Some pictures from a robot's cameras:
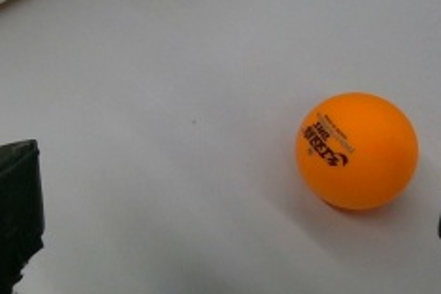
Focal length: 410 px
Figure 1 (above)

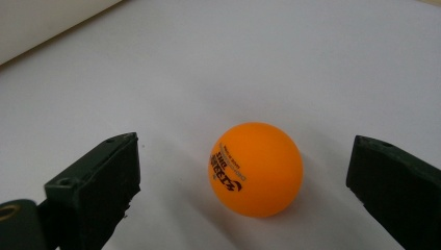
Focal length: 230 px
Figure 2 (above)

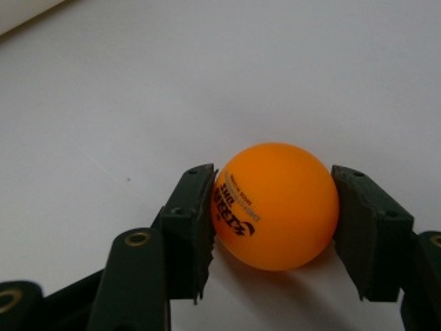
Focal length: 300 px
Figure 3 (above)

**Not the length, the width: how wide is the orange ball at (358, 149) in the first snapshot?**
approximately 1.5 in

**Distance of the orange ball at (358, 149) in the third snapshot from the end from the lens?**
approximately 4.9 in

